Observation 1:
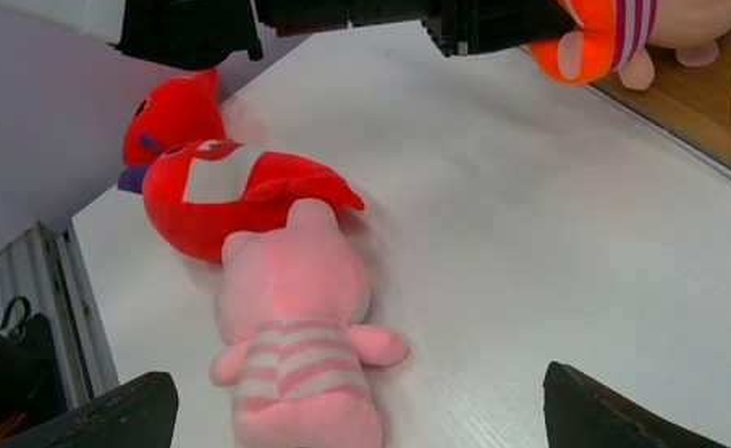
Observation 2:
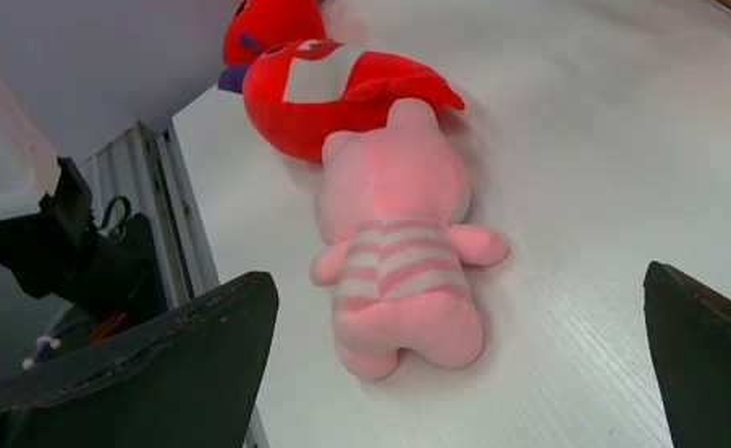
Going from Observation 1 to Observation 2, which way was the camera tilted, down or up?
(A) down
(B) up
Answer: A
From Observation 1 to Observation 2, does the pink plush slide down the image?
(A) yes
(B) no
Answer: B
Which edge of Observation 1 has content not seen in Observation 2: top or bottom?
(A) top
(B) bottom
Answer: A
